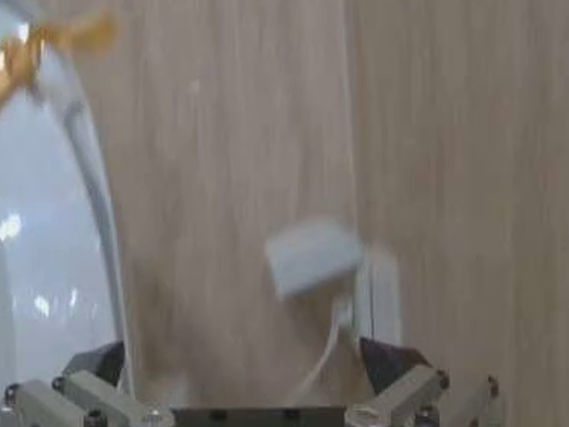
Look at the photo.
[request] Seen from the camera, which is farther off, the surface at 52,254 or the surface at 123,87?
[reply] The surface at 123,87.
[request] Seen from the camera, which is farther off, the surface at 314,149 or the surface at 22,0?
[reply] The surface at 314,149.
[request] Seen from the camera, which is farther off, the surface at 484,257 or the surface at 367,143?
[reply] The surface at 367,143.
[request] Tell me the distance between the surface at 484,257 and the surface at 52,254. Answer in centimetres.
[reply] 34.0 cm.
